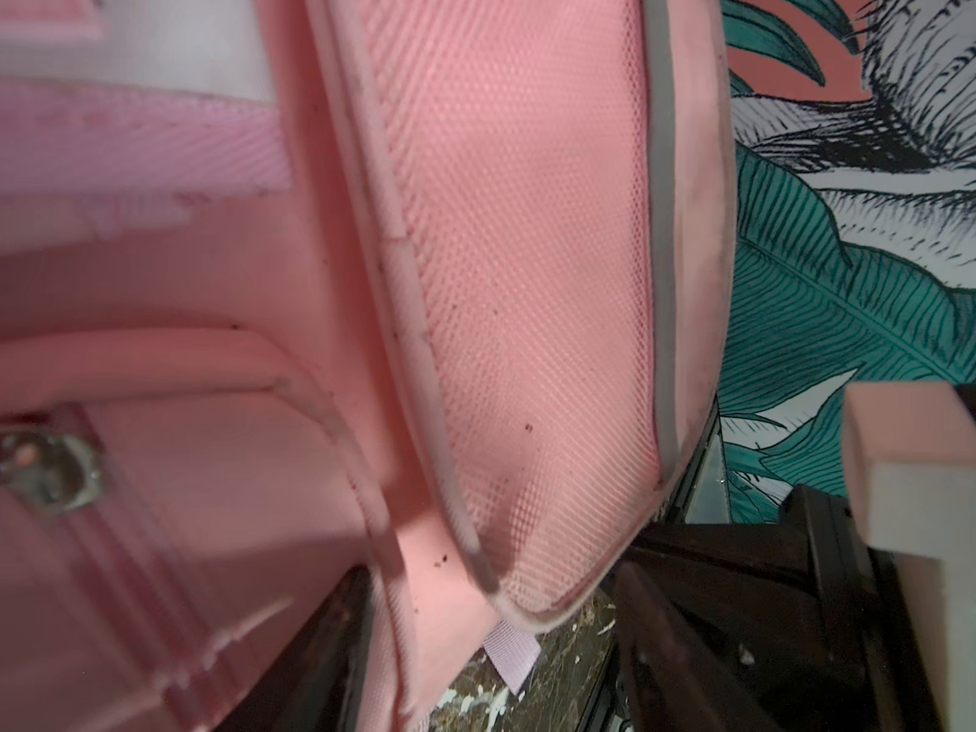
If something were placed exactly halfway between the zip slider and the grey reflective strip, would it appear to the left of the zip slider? No.
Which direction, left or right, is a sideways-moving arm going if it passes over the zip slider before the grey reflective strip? Right.
